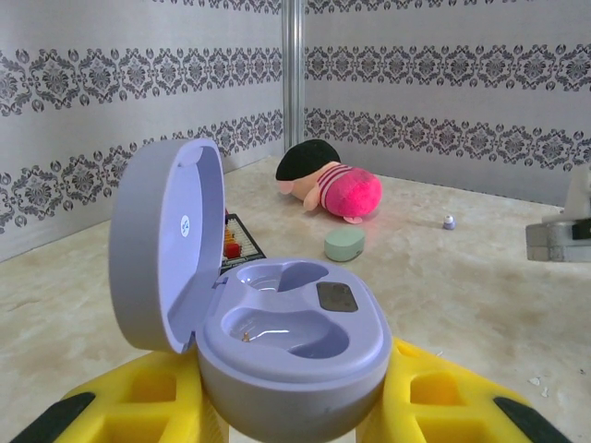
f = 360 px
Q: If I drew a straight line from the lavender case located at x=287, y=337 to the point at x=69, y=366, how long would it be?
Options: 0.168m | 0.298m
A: 0.298m
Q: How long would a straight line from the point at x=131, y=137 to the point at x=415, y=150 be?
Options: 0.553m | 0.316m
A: 0.553m
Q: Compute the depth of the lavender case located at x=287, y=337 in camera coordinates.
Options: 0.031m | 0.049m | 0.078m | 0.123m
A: 0.078m
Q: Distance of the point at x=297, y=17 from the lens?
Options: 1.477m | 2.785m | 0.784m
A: 0.784m
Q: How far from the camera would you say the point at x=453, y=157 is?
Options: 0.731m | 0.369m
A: 0.731m
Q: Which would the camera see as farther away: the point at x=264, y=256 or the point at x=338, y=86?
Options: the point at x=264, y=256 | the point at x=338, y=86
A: the point at x=338, y=86
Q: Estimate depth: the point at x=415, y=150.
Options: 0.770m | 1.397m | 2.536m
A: 0.770m
